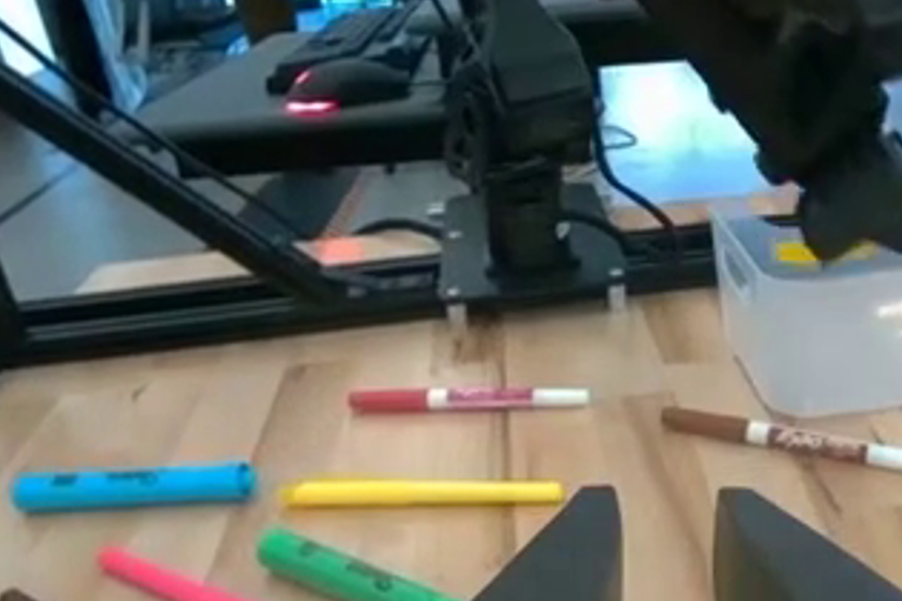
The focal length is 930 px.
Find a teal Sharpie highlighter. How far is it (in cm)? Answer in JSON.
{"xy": [201, 482], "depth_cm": 45.3}
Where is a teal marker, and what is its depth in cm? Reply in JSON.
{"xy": [302, 562], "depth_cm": 39.4}
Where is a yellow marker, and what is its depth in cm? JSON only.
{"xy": [316, 493], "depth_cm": 44.5}
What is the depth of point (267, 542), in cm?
40.5
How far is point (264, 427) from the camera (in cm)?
51.8
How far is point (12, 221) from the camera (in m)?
3.367
